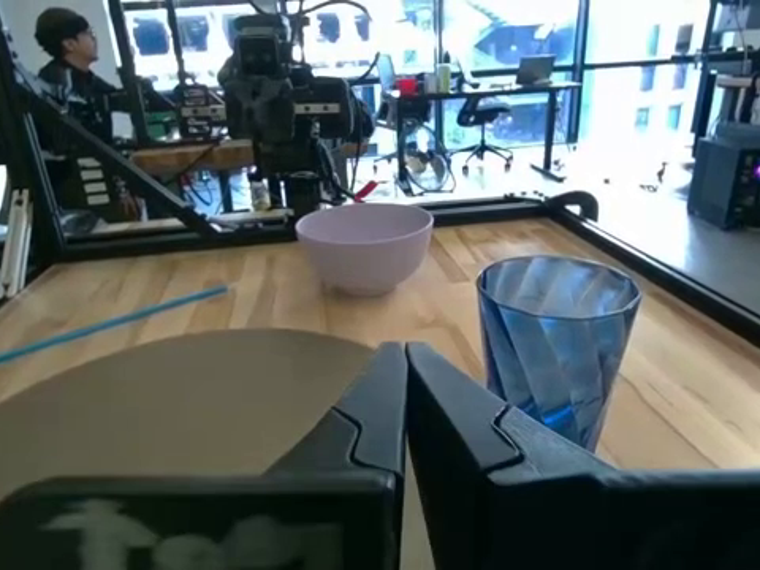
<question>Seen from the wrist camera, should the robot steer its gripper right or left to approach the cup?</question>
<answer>right</answer>
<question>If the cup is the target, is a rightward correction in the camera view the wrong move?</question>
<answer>no</answer>
